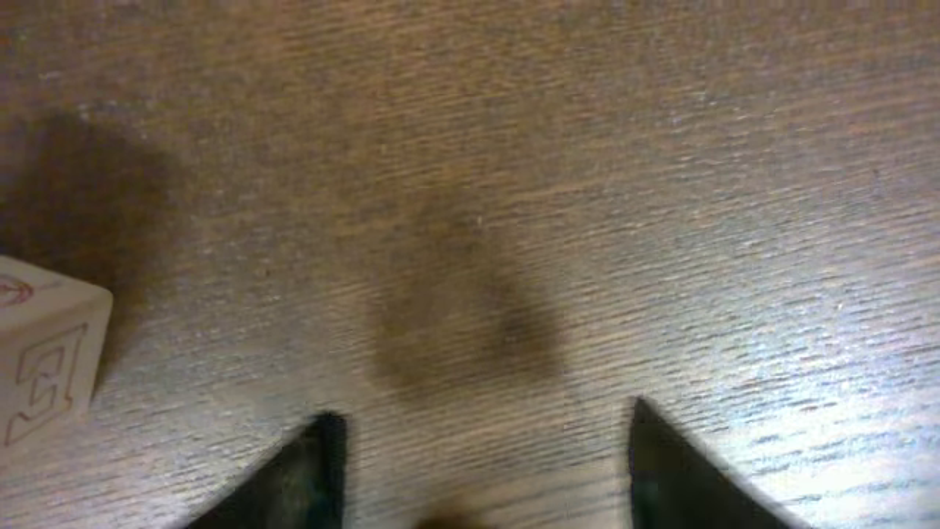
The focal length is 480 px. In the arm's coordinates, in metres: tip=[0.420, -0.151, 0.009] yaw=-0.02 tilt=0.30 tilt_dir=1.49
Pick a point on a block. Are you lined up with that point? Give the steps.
Block: pixel (53, 307)
Going straight down, the gripper lands at: (465, 397)
Offset right in the picture: about -0.079 m
Offset up in the picture: about 0.025 m
Picture right, in the arm's axes = (cos(yaw), sin(yaw)) = (cos(-0.02), sin(-0.02)) = (1.000, -0.020)
Picture up, in the arm's axes = (-sin(yaw), cos(yaw)) = (0.020, 1.000)
Move = offset right * picture right + offset up * picture up = -0.079 * (1.000, -0.020) + 0.025 * (0.020, 1.000) = (-0.079, 0.027) m
Goal = tip + move = (0.420, -0.151) + (-0.079, 0.027) = (0.341, -0.124) m
Distance to move = sqrt((-0.079)^2 + 0.027^2) = 0.083 m
Lined up (within 0.02 m)? 0.083 >= 0.02, so no
